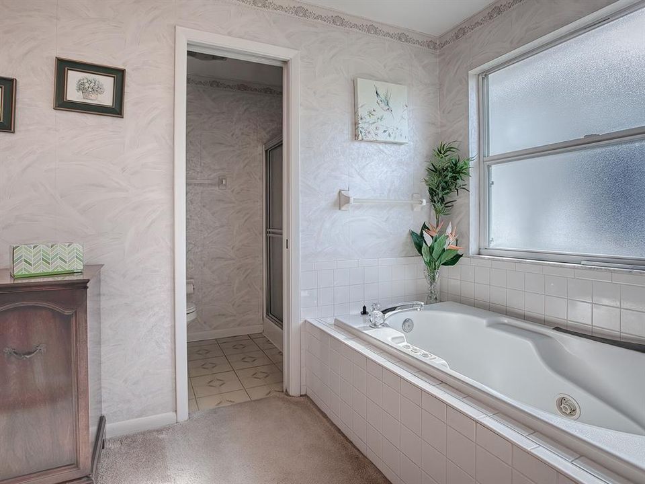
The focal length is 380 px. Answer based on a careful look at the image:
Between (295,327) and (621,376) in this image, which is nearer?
(621,376)

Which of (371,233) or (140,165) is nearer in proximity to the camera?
(140,165)

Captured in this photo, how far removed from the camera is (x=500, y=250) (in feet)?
8.29

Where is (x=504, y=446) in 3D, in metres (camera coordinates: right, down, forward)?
(0.51, 0.58, 1.08)

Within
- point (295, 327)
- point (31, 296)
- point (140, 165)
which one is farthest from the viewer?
point (295, 327)

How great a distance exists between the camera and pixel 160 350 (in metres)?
2.08

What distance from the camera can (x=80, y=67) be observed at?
188cm

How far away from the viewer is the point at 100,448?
1.73m

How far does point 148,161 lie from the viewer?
2.03 metres

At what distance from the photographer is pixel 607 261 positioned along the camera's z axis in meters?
1.94

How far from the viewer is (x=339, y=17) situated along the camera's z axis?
2.50 m

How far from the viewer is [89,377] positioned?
1497mm

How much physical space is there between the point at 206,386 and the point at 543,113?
2.74 m

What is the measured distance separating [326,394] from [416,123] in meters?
1.95

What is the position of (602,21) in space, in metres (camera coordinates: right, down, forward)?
(1.41, -1.11, 1.93)

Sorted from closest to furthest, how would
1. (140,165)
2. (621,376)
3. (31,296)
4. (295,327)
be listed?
(31,296), (621,376), (140,165), (295,327)

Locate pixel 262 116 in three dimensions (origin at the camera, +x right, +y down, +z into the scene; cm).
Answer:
(-60, -126, 385)

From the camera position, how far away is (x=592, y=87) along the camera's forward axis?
79.0 inches

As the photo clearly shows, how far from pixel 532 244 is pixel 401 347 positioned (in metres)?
1.18

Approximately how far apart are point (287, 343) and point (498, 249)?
1.52 m

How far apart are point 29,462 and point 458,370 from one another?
79.4 inches

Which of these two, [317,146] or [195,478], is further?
[317,146]

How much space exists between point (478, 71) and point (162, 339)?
2.62 m
